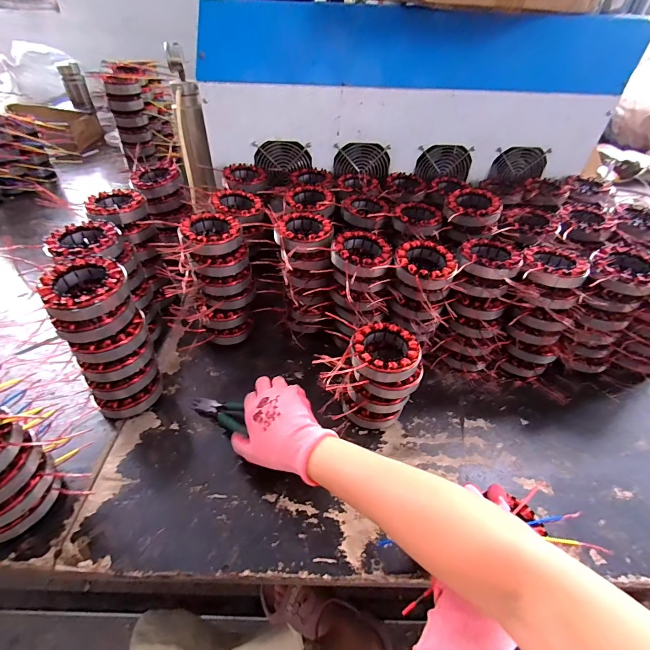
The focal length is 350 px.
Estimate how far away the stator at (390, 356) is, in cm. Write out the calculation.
Edge pixels: (350, 352), (421, 352)
Real size: about 9.2 cm
Size in the image = 421 - 350 = 71 px
Distance from the camera = focal length * real size / size in the image = 350 * 9.2 / 71 = 45.4 cm
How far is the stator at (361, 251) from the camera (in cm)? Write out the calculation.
Edge pixels: (330, 254), (392, 254)
Real size: about 8.9 cm
Size in the image = 392 - 330 = 62 px
Distance from the camera = focal length * real size / size in the image = 350 * 8.9 / 62 = 50.2 cm
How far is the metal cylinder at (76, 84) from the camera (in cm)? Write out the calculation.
Edge pixels: (69, 62), (89, 113)
Real size: about 20.3 cm
Size in the image = sqrt((89 - 69)^2 + (113 - 62)^2) = 55 px
Distance from the camera = focal length * real size / size in the image = 350 * 20.3 / 55 = 129.2 cm
